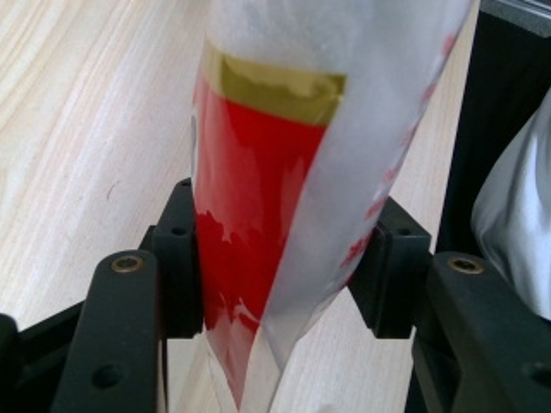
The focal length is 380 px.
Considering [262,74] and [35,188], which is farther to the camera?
[35,188]

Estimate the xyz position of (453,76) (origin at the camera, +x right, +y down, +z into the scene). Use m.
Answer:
(0.116, -0.085, 0.253)

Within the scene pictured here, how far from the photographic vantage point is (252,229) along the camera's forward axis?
0.070 m

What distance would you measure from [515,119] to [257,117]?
34.6 centimetres

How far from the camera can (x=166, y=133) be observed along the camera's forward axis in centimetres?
21.2

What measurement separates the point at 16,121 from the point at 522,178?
0.327 m

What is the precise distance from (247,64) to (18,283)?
7.15 inches

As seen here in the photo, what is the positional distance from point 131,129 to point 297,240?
6.74 inches

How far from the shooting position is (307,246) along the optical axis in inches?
2.82

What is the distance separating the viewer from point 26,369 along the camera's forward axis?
6.0 cm

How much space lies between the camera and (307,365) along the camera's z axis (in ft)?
0.617

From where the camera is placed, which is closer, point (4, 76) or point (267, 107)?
point (267, 107)

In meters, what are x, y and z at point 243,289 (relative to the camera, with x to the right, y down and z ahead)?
(-0.007, 0.017, 0.076)

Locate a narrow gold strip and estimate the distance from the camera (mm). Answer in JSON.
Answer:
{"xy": [272, 85], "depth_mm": 59}

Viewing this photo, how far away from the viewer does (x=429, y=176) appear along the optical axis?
0.229m

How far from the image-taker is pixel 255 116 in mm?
62

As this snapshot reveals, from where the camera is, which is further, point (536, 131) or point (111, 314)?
point (536, 131)

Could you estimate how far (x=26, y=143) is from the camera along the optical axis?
0.198 m
